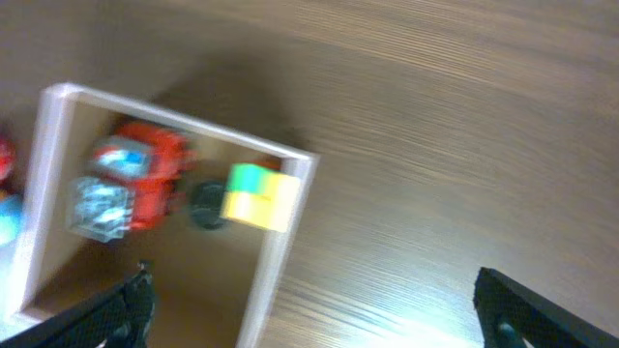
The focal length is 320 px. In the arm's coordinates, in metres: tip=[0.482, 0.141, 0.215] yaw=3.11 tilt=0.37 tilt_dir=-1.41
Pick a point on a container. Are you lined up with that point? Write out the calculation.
Container: pixel (218, 266)
Going straight down, the gripper lands at: (324, 193)
Error right in the picture ≈ -0.113 m
Error up in the picture ≈ -0.081 m
Picture right, in the arm's axes = (cos(yaw), sin(yaw)) = (cos(3.11), sin(3.11)) = (-1.000, 0.032)
Picture up, in the arm's axes = (-sin(yaw), cos(yaw)) = (-0.032, -1.000)
Move = error right × picture right + error up × picture up = -0.113 × (-1.000, 0.032) + (-0.081) × (-0.032, -1.000) = (0.116, 0.077) m
New position = tip + move = (0.482, 0.141) + (0.116, 0.077) = (0.598, 0.218) m
Distance to move = √(0.116² + 0.077²) = 0.139 m
Lined up (within 0.02 m)? 0.139 ≥ 0.02, so no
